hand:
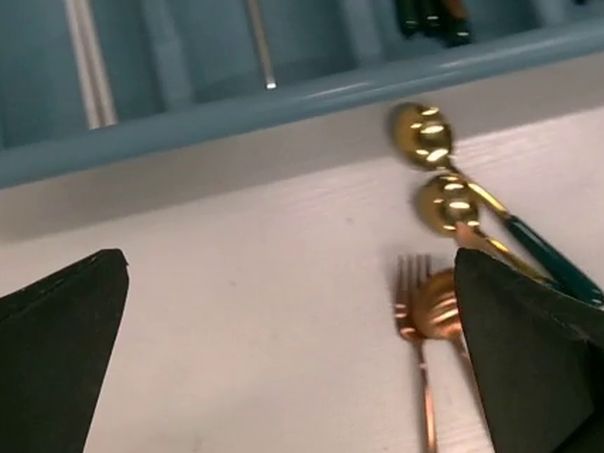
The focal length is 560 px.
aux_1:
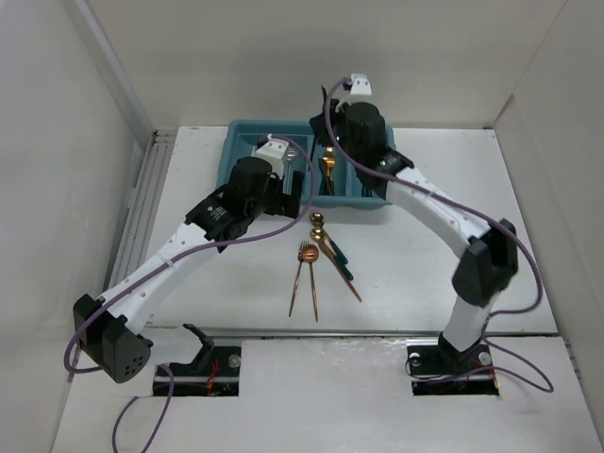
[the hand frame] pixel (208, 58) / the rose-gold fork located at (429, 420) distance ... 284 mm
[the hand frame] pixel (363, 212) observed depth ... 379 mm
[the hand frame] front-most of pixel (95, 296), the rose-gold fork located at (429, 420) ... pixel (95, 296)
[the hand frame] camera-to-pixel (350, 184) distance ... 381 mm
